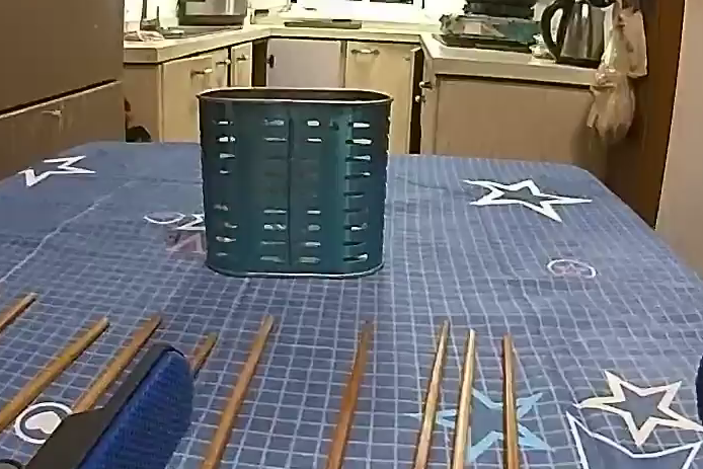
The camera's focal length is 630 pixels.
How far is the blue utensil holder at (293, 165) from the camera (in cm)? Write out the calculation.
Real span ≈ 14.5 cm
Opposite edges: (203, 182), (386, 182)
Span in pixels = 386 − 203 = 183 px
Distance from the camera = focal length × real span ÷ span in pixels = 630 × 14.5 ÷ 183 = 49.9 cm
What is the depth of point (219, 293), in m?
0.443
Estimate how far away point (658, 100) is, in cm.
150.2
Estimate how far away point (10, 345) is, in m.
0.326
